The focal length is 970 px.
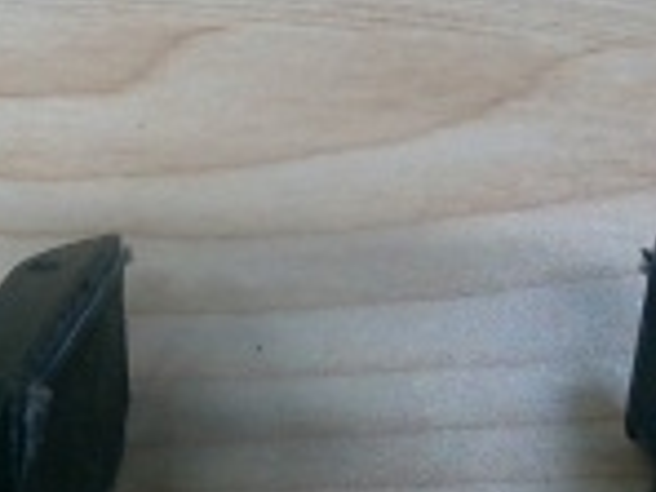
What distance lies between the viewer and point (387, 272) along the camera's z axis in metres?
0.119

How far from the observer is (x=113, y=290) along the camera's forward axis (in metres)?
0.089

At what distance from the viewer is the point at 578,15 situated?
0.464 ft

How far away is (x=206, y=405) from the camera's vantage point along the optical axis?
11.0 cm

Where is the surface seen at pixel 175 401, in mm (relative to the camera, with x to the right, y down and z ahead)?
(-18, 18, 110)

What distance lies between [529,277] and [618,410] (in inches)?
0.75

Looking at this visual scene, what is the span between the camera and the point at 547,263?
0.393 feet

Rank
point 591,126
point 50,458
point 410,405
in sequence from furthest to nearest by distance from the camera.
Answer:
point 591,126
point 410,405
point 50,458

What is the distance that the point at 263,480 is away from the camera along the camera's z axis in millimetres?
105

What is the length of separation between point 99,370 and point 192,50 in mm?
66

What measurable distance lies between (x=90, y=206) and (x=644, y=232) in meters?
0.070

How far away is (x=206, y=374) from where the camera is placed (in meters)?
0.112

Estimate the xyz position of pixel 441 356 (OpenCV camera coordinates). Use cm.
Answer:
(1.3, 1.3, 11.3)

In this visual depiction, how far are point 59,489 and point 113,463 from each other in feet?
0.089

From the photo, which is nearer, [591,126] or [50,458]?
[50,458]

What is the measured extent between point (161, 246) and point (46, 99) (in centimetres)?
3.0

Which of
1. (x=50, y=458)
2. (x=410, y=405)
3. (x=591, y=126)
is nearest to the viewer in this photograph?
(x=50, y=458)

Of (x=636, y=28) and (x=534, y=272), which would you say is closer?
(x=534, y=272)

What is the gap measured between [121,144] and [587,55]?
0.216 ft

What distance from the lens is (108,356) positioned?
0.287ft

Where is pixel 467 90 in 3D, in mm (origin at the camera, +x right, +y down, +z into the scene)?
(19, -21, 134)

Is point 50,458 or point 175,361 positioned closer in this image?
point 50,458

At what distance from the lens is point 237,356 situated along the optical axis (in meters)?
0.113
